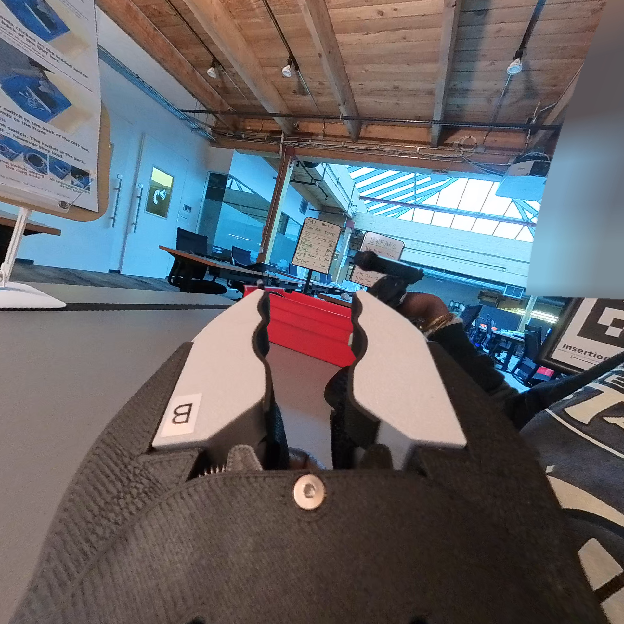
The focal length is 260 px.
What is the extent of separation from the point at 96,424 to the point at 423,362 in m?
0.25

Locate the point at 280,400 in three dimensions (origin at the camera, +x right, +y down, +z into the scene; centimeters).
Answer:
(-3.9, 11.0, 32.4)

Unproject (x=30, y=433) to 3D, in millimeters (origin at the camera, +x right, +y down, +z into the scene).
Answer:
(-195, 84, 182)

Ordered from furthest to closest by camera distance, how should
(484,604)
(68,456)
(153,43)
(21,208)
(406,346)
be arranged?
(153,43), (21,208), (68,456), (406,346), (484,604)

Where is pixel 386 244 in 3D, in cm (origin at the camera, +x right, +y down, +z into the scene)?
(45.2, -41.0, 159.3)

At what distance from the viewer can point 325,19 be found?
2.65 meters

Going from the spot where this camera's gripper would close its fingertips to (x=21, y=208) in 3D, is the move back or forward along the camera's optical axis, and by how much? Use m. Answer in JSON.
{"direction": "forward", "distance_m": 0.265}

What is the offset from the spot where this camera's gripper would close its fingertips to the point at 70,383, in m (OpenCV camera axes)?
(-0.226, 0.077, 0.101)

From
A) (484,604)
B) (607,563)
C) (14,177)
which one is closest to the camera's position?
(484,604)

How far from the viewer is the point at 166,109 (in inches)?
173.47

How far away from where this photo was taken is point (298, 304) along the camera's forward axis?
1.745ft

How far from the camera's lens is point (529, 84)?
9.245 feet

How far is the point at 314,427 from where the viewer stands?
28.6cm

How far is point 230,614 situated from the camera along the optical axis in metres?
0.04

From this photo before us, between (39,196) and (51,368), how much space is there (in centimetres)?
29.1

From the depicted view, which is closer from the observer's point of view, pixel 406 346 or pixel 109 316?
pixel 406 346

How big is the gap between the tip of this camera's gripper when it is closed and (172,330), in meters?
0.41

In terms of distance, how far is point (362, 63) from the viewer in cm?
315.1

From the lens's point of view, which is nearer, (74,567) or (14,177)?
(74,567)

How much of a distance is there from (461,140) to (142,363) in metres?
4.88

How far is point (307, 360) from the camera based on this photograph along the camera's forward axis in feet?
1.67

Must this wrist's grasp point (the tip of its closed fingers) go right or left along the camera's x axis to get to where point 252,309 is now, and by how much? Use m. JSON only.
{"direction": "left", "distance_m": 0.024}

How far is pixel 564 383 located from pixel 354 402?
35.8 centimetres

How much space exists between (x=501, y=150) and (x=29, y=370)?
4.97 metres

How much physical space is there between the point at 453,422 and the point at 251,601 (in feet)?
0.18

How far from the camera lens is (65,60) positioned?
0.41m

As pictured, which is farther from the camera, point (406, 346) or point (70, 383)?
point (70, 383)
